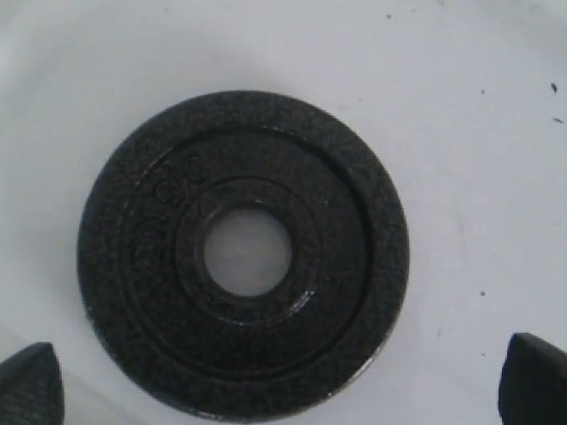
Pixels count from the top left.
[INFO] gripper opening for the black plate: 9.0cm
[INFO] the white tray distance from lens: 16.8cm
